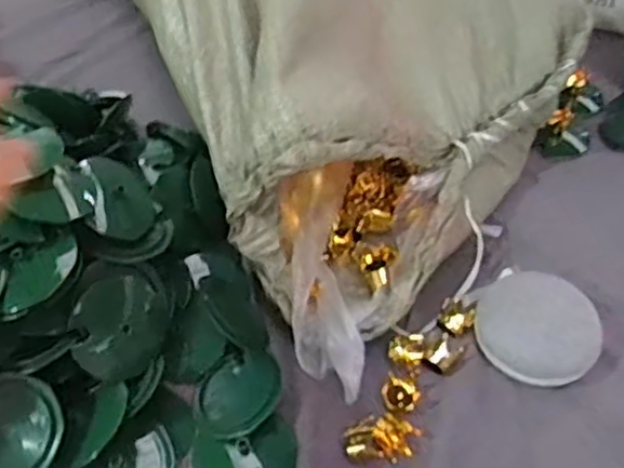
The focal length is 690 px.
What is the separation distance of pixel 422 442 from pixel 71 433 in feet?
0.848

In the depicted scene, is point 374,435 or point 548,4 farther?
point 548,4

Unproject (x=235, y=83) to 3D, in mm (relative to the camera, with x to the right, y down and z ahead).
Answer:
(-72, -140, 627)

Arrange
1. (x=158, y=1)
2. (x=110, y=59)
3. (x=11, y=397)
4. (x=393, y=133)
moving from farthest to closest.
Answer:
(x=110, y=59) > (x=158, y=1) > (x=393, y=133) > (x=11, y=397)

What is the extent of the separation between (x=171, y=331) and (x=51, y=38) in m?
0.538

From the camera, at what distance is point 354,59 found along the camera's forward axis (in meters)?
0.631

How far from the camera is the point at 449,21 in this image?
0.687 metres

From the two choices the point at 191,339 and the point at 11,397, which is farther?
the point at 191,339

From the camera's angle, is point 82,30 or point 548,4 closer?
point 548,4

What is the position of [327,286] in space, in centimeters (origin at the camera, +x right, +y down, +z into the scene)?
(1.2, 4.3, 58.3)

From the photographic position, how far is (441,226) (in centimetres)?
59.9

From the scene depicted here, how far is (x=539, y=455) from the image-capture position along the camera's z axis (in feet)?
1.719

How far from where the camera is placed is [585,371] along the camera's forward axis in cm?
54.9

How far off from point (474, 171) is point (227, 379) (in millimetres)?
296

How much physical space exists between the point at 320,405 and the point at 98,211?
0.828 ft

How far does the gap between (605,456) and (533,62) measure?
363mm

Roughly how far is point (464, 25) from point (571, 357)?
1.113 feet

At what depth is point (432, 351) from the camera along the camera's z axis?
0.565 m

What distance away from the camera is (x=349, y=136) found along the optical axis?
56.1 cm

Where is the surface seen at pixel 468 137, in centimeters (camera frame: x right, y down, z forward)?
(14.8, -9.3, 65.5)

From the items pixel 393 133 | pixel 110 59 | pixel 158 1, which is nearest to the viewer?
pixel 393 133

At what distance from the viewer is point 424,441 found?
0.529 metres

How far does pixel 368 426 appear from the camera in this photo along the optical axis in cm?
52.2
